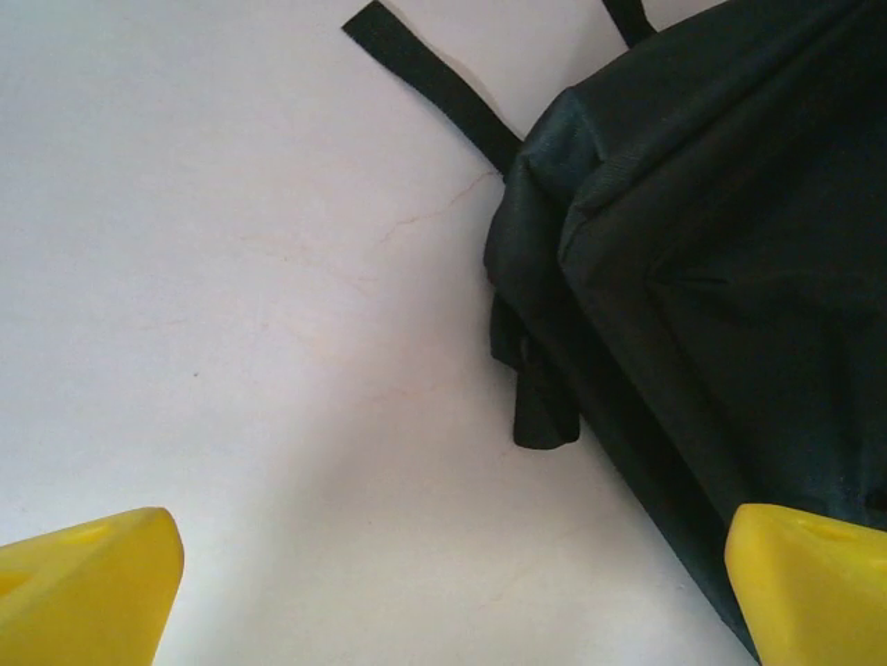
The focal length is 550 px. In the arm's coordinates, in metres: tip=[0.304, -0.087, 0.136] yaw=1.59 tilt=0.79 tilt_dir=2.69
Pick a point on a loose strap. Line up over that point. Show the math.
Loose strap: pixel (430, 78)
Going straight down, the gripper lands at: (319, 497)
Error right in the image ~ 0.042 m
Error up in the image ~ 0.185 m
Image right, in the arm's axes = (cos(yaw), sin(yaw)) = (cos(1.59), sin(1.59)) = (-0.019, 1.000)
Image up, in the arm's axes = (-sin(yaw), cos(yaw)) = (-1.000, -0.019)
Move = error right * image right + error up * image up = 0.042 * (-0.019, 1.000) + 0.185 * (-1.000, -0.019) = (-0.186, 0.038) m
Goal = tip + move = (0.304, -0.087) + (-0.186, 0.038) = (0.118, -0.049) m
Length of the move = sqrt((-0.186)**2 + 0.038**2) = 0.190 m
Lined up before the move (within 0.02 m)? 0.190 >= 0.02, so no
